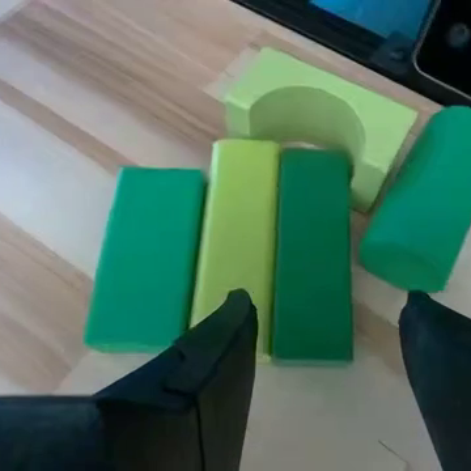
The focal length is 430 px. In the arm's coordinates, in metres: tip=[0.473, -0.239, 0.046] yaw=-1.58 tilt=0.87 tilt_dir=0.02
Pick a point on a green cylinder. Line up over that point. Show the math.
Green cylinder: pixel (431, 196)
Going straight down, the gripper lands at: (324, 333)
Offset right in the image ~ 0.035 m
Offset up in the image ~ 0.039 m
Image right, in the arm's axes = (cos(yaw), sin(yaw)) = (cos(-1.58), sin(-1.58)) = (-0.009, -1.000)
Image up, in the arm's axes = (-sin(yaw), cos(yaw)) = (1.000, -0.009)
Move = offset right * image right + offset up * image up = 0.035 * (-0.009, -1.000) + 0.039 * (1.000, -0.009) = (0.039, -0.035) m
Goal = tip + move = (0.473, -0.239) + (0.039, -0.035) = (0.512, -0.274) m
Length of the move = sqrt(0.039**2 + (-0.035)**2) = 0.052 m
Lined up before moving (within 0.02 m)? 0.052 >= 0.02, so no
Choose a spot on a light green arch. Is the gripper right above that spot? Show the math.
Light green arch: pixel (317, 111)
Going straight down, the gripper lands at: (324, 333)
Offset right in the image ~ 0.000 m
Offset up in the image ~ 0.076 m
Image right, in the arm's axes = (cos(yaw), sin(yaw)) = (cos(-1.58), sin(-1.58)) = (-0.009, -1.000)
Image up, in the arm's axes = (-sin(yaw), cos(yaw)) = (1.000, -0.009)
Move = offset right * image right + offset up * image up = 0.000 * (-0.009, -1.000) + 0.076 * (1.000, -0.009) = (0.076, -0.001) m
Goal = tip + move = (0.473, -0.239) + (0.076, -0.001) = (0.549, -0.240) m
Length of the move = sqrt(0.076**2 + (-0.001)**2) = 0.076 m
Lined up (within 0.02 m)? 0.076 >= 0.02, so no
